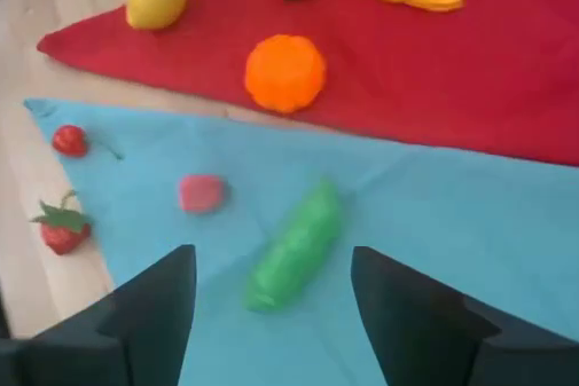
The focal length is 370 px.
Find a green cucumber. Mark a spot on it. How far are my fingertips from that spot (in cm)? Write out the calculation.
Where the fingertips would meet: at (281, 265), depth ≈ 10.9 cm
Green cucumber: at (298, 246), depth ≈ 22.0 cm
Forward = object depth − fingertip depth = 22.0 − 10.9 = 11.1 cm
Right of the fingertips ≈ 2.1 cm
Down from the fingertips ≈ 0.8 cm
Total distance = √(forward² + right² + down²) = √(11.1² + 2.1² + 0.8²) = 11.3 cm
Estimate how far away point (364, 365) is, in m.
0.219
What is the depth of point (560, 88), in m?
0.218
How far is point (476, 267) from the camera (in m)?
0.213
